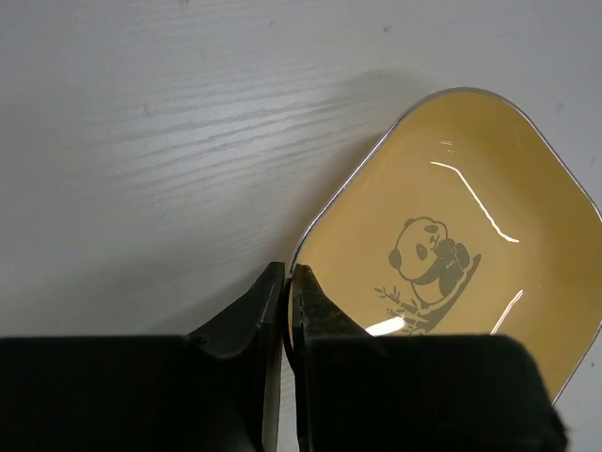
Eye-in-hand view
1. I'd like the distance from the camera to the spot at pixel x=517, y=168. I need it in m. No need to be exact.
0.18
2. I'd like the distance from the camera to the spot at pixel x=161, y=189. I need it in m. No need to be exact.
0.14
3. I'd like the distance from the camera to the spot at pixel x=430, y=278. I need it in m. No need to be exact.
0.17
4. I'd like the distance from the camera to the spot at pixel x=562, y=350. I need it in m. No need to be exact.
0.18
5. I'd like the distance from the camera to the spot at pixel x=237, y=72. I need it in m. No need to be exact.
0.14
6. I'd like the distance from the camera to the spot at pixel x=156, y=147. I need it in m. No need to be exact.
0.13
